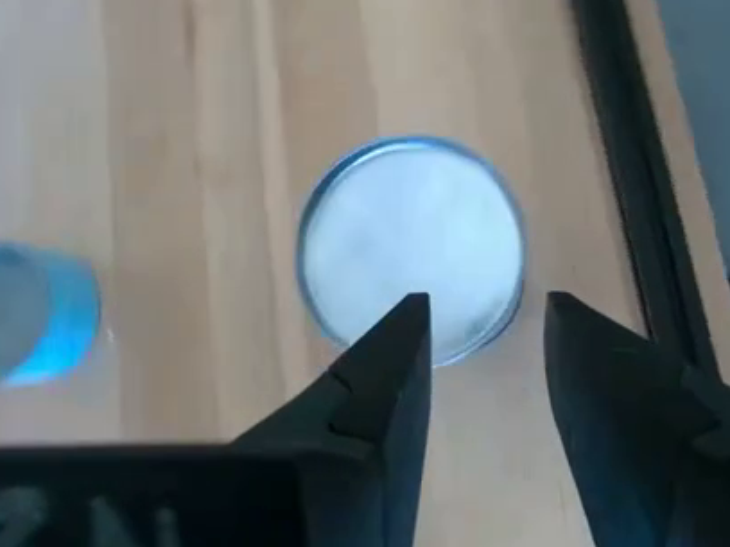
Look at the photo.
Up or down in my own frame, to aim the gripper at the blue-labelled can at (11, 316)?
Down

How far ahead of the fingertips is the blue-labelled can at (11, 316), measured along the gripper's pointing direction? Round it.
5 inches

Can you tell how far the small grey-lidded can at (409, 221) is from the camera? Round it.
7 inches

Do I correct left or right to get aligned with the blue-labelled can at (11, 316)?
Left

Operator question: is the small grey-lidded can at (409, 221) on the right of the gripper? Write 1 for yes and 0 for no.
0

